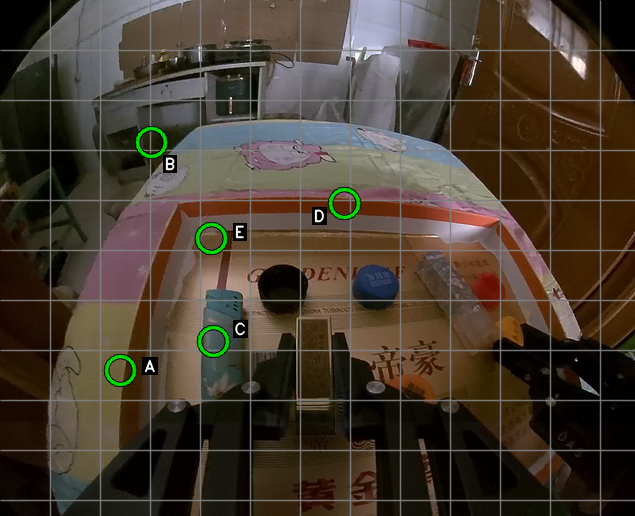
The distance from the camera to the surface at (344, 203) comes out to 0.18 m.
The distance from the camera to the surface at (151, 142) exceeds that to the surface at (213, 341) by 1.13 m.
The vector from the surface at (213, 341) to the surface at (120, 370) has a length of 0.07 m.
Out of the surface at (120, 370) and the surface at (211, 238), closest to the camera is the surface at (120, 370).
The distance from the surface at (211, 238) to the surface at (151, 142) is 1.78 m.
